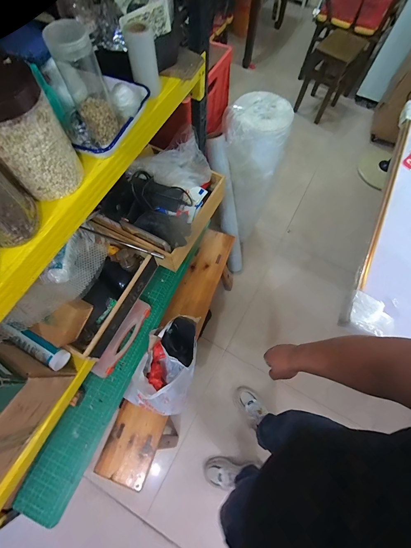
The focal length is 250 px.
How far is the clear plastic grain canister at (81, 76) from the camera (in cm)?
37.8
